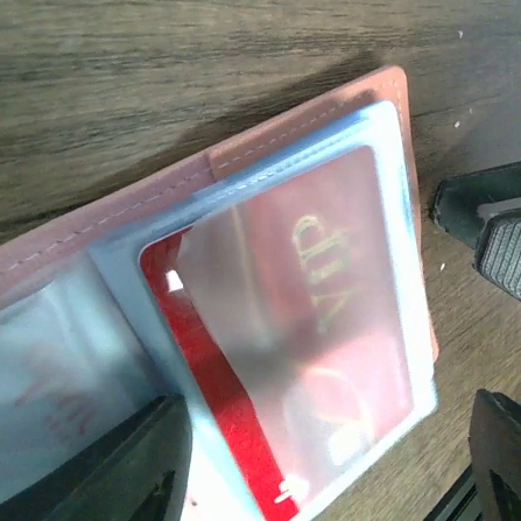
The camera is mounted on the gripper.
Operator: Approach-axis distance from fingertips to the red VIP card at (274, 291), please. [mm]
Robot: roughly 9 mm
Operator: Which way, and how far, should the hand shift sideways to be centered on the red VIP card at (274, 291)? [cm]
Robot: left: 1.1 cm
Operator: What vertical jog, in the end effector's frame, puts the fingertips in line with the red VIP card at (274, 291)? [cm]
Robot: up: 2.5 cm
